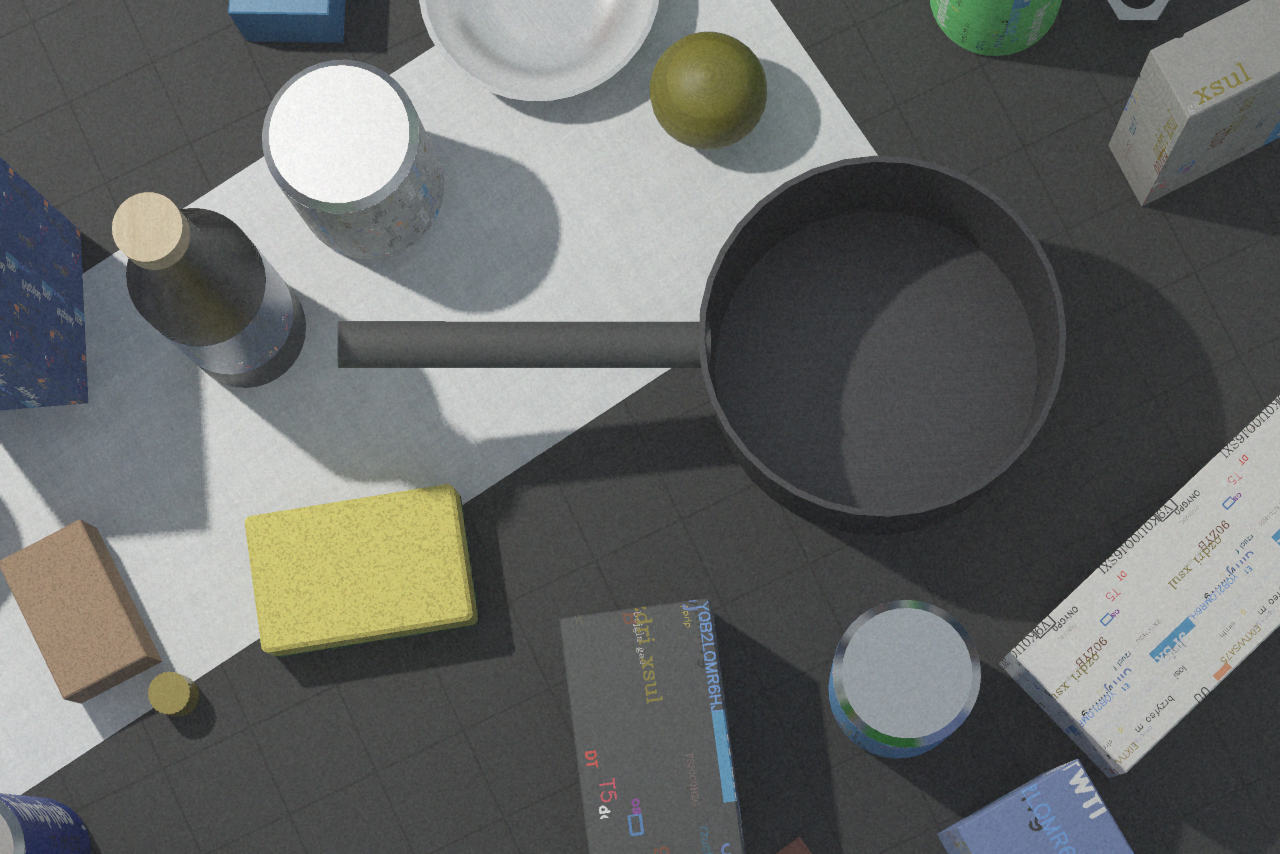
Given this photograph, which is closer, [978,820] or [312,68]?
[978,820]

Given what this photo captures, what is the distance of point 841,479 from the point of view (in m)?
1.43

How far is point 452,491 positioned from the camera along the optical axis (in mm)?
1404

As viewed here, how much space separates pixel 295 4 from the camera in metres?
1.43

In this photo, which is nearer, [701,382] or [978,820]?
[978,820]

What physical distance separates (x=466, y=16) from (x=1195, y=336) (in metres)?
0.40

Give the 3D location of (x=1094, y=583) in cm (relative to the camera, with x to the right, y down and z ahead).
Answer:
(21.0, 7.2, 134.1)

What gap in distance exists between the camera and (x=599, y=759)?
52.74 inches

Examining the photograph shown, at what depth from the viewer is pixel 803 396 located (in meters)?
1.43

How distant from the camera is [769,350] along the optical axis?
4.715 ft

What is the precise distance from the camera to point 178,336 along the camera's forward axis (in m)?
1.32

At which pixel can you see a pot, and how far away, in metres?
(832, 343), 1.436 metres

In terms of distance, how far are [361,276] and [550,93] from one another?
0.13 m

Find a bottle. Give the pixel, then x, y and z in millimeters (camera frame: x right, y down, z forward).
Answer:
(209, 290), at (-191, -61, 1289)

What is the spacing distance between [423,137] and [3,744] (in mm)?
365

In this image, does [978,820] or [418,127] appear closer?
[978,820]

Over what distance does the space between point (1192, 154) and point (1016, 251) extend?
0.308 feet

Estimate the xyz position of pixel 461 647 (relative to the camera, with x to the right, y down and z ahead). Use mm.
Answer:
(-88, 108, 1426)

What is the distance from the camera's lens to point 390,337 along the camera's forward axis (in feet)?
4.36
